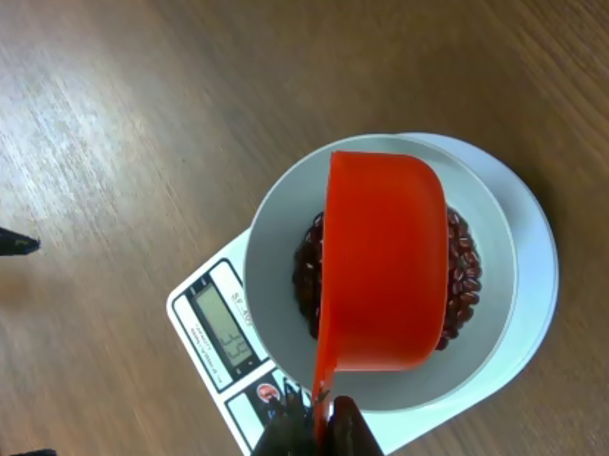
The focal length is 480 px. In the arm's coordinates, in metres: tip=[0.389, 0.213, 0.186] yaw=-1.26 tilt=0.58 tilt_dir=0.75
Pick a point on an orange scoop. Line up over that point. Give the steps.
Orange scoop: pixel (383, 302)
Spot straight below the gripper: (416, 334)
Error right in the picture ≈ 0.011 m (measured in the arm's xy plane; from this camera angle, the point appears left of the landing spot)
Error up in the picture ≈ 0.024 m
Picture right, in the arm's axes = (cos(yaw), sin(yaw)) = (cos(-1.26), sin(-1.26)) = (0.306, -0.952)
Picture up, in the arm's axes = (-sin(yaw), cos(yaw)) = (0.952, 0.306)
Move = error right · picture right + error up · picture up = 0.011 · (0.306, -0.952) + 0.024 · (0.952, 0.306) = (0.026, -0.003) m
Goal = tip + move = (0.389, 0.213) + (0.026, -0.003) = (0.415, 0.210) m
Distance to move = √(0.026² + (-0.003)²) = 0.026 m
Lined up before the move (within 0.02 m)? 0.026 ≥ 0.02, so no
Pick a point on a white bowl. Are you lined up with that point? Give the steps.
White bowl: pixel (383, 392)
Spot straight below the gripper: (416, 334)
Error right in the picture ≈ -0.010 m
Error up in the picture ≈ -0.020 m
Picture right, in the arm's axes = (cos(yaw), sin(yaw)) = (cos(-1.26), sin(-1.26)) = (0.306, -0.952)
Picture up, in the arm's axes = (-sin(yaw), cos(yaw)) = (0.952, 0.306)
Move = error right · picture right + error up · picture up = -0.010 · (0.306, -0.952) + (-0.020) · (0.952, 0.306) = (-0.022, 0.003) m
Goal = tip + move = (0.389, 0.213) + (-0.022, 0.003) = (0.367, 0.216) m
Distance to move = √((-0.022)² + 0.003²) = 0.022 m
Lined up (within 0.02 m)? 0.022 ≥ 0.02, so no
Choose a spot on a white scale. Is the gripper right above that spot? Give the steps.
White scale: pixel (206, 306)
Spot straight below the gripper: (416, 334)
Error right in the picture ≈ -0.130 m
Error up in the picture ≈ 0.016 m
Picture right, in the arm's axes = (cos(yaw), sin(yaw)) = (cos(-1.26), sin(-1.26)) = (0.306, -0.952)
Picture up, in the arm's axes = (-sin(yaw), cos(yaw)) = (0.952, 0.306)
Move = error right · picture right + error up · picture up = -0.130 · (0.306, -0.952) + 0.016 · (0.952, 0.306) = (-0.025, 0.129) m
Goal = tip + move = (0.389, 0.213) + (-0.025, 0.129) = (0.364, 0.342) m
Distance to move = √((-0.025)² + 0.129²) = 0.131 m
Lined up (within 0.02 m)? 0.131 ≥ 0.02, so no
